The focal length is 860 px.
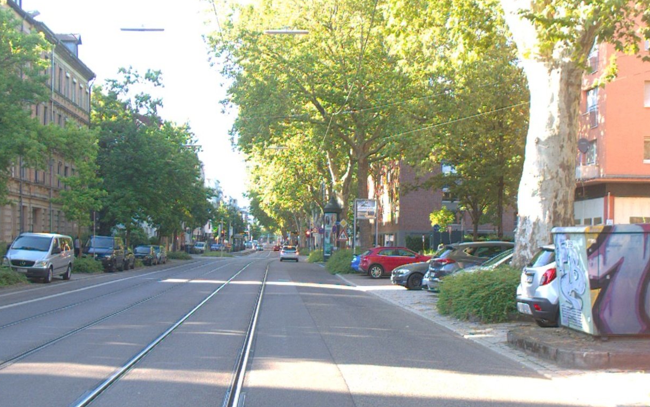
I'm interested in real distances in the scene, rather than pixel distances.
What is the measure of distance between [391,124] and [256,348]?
3450 cm

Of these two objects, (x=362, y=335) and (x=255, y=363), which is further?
(x=362, y=335)

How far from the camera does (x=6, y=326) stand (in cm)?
1557

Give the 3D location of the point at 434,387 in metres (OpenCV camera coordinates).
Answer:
(1.22, 1.96, 9.63)

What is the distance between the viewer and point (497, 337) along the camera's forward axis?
15389mm

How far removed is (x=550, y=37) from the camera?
17.8 metres

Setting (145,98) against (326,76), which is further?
(145,98)

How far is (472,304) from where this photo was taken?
1783 centimetres

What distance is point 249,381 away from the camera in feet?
32.0

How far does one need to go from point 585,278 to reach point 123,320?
354 inches

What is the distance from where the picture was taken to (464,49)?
2643 cm

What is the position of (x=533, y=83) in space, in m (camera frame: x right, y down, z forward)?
(4.72, -2.59, 19.91)

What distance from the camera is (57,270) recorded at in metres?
35.2

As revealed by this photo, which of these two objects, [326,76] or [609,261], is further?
[326,76]

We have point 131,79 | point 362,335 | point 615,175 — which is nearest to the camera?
point 362,335

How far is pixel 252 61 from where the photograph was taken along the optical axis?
1858 inches

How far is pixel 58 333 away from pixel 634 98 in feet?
127

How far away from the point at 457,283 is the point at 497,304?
2.20 metres

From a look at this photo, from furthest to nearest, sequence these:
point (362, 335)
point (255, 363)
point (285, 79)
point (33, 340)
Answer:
point (285, 79)
point (362, 335)
point (33, 340)
point (255, 363)

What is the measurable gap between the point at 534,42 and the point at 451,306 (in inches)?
228

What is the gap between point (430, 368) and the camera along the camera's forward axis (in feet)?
36.8

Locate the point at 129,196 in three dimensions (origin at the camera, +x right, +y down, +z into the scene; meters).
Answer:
(-13.35, -0.47, 58.51)

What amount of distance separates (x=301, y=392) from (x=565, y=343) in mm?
4962
